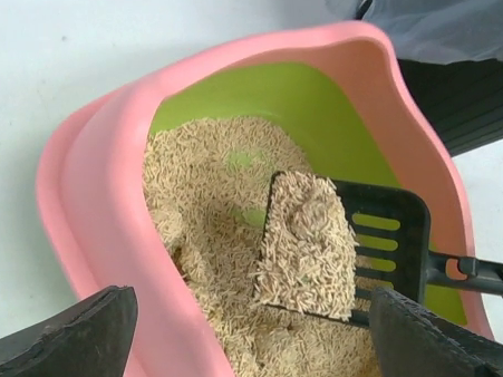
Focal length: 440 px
Which sits nearest the claw tips: the small black slotted scoop at (388, 218) or the litter box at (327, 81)? small black slotted scoop
Forward gap along the tool axis between gripper tips and the handle, in cm? 9.1
To get my fingers lined up with the handle, which way and how far do I move sideways, in cm? 15.7 right
